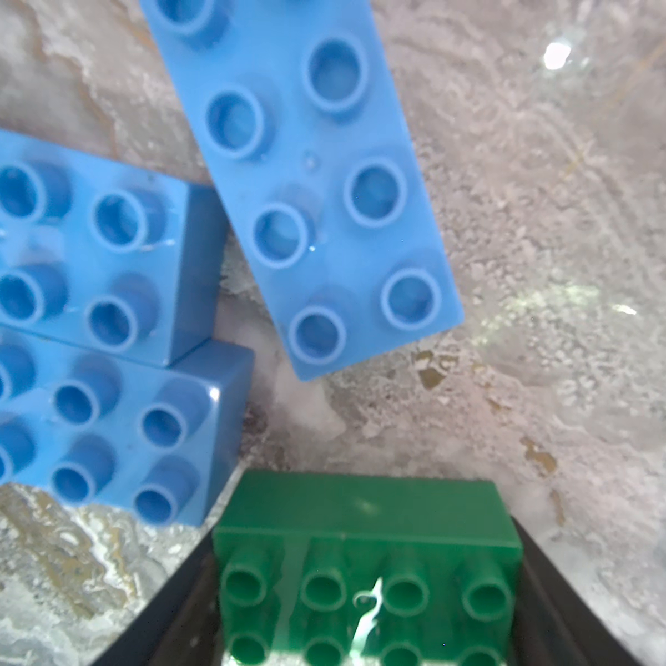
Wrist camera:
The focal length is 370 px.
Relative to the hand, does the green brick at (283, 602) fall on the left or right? Pretty sure it's left.
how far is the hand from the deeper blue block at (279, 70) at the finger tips 9.5 centimeters, roughly.
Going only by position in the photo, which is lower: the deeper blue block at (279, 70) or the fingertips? In the photo, the fingertips appear lower than the deeper blue block at (279, 70).
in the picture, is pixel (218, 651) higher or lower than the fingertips Pixel (218, 651) is lower in the picture.
